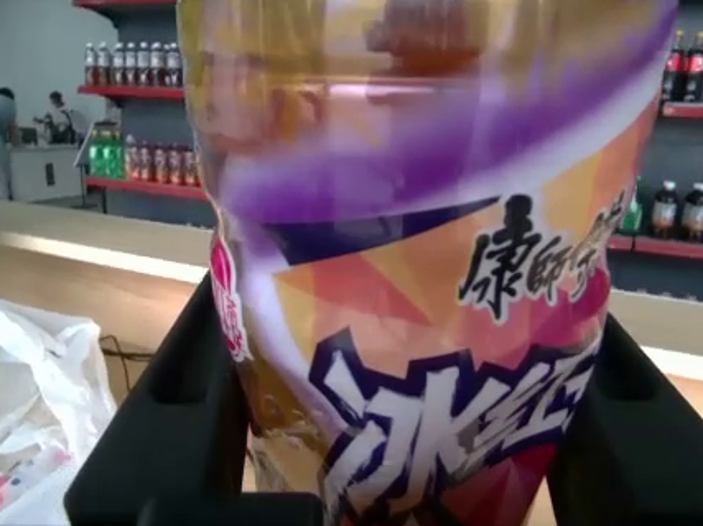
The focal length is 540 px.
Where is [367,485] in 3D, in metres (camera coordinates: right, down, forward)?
(0.002, 0.032, 0.078)

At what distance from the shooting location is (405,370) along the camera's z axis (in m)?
0.07

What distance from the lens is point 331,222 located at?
0.06 metres

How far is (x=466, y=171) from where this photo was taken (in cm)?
5.8

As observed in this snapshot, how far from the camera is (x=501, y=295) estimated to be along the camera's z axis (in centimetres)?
6.5

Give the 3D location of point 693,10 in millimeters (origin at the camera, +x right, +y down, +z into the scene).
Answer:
(1011, -748, 1580)

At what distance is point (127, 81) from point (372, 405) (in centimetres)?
216.0

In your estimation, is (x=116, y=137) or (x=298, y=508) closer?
(x=298, y=508)

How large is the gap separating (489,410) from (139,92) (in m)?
2.15

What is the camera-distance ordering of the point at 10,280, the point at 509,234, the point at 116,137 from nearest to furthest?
the point at 509,234, the point at 10,280, the point at 116,137

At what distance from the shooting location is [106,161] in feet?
6.90

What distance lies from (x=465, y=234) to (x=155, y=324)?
65.6cm

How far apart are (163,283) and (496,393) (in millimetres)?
612

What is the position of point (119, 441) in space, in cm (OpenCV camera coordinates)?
(-3.1, 2.4, 7.2)

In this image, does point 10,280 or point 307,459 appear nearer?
point 307,459

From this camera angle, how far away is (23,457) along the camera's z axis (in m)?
0.45

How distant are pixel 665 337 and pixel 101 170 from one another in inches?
84.86

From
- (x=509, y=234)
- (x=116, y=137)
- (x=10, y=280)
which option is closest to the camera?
(x=509, y=234)

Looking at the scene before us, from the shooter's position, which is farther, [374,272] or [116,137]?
[116,137]

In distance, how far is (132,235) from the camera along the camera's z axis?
2.102ft

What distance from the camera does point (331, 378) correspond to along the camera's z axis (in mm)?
71

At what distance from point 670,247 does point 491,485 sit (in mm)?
1707

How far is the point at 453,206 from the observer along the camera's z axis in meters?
0.06
